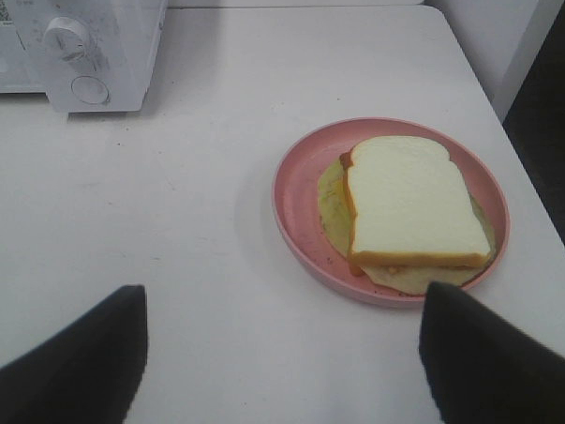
**Question:** How far away does point (266,309) sit from the point where this was shot (inches)?
**Answer:** 14.9 inches

**Question:** Now determine: point (58,176) or the sandwich at pixel (410,204), which is farther from the camera?
**Answer:** point (58,176)

**Question:** Depth comparison between the round pink plate at pixel (299,199) and point (66,305): which is farther?
**Answer:** the round pink plate at pixel (299,199)

**Question:** Farther one, point (268,333) or point (363,7)?
**Answer:** point (363,7)

